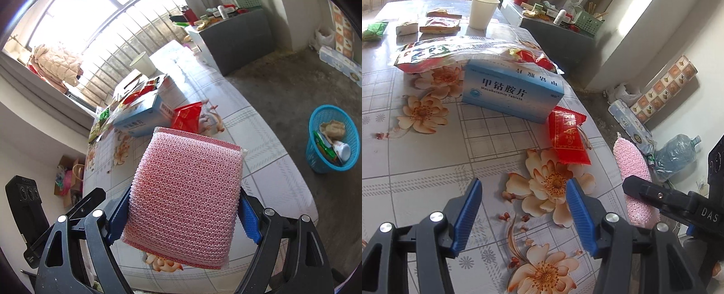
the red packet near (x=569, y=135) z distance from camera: 24 cm
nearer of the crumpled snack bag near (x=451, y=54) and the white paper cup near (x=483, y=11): the crumpled snack bag
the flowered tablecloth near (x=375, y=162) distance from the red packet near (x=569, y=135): 25 cm
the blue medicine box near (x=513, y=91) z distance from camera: 22 cm
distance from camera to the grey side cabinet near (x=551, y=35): 89 cm
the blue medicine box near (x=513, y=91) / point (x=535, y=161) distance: 10 cm
